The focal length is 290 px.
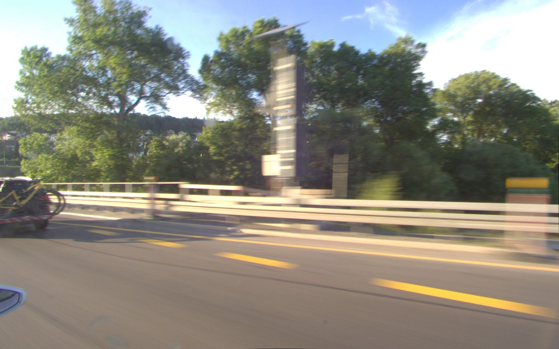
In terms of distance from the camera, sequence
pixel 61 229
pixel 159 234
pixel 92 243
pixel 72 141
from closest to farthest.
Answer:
pixel 92 243 → pixel 159 234 → pixel 61 229 → pixel 72 141

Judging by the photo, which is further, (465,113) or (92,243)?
(465,113)

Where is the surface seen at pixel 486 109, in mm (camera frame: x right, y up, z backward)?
(50463, 16600, -69918)

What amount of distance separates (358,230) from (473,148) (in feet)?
191

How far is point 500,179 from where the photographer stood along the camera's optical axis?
48937mm

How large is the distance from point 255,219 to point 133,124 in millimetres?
33274

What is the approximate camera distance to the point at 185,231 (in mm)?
8182

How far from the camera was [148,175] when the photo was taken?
118 feet

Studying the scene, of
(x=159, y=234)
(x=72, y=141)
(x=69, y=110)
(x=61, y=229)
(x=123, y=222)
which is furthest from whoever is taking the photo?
(x=72, y=141)

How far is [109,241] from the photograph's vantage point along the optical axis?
7074 mm

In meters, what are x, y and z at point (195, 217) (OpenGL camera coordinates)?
(-2.99, -1.29, -10.16)

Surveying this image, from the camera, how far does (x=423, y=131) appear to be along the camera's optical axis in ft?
164

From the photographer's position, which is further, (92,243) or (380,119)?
(380,119)

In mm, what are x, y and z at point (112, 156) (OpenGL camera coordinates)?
(-19734, 2598, -33769)

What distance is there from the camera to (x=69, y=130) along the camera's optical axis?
122 ft

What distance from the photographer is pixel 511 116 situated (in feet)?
241

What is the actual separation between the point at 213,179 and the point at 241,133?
805 centimetres

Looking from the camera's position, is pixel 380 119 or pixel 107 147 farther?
pixel 380 119

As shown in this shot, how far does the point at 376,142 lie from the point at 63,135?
40766 millimetres

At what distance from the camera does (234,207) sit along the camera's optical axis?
8.70m

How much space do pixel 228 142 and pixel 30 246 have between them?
34.5 metres

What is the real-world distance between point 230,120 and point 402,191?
29.3 meters

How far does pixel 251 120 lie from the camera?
144 feet
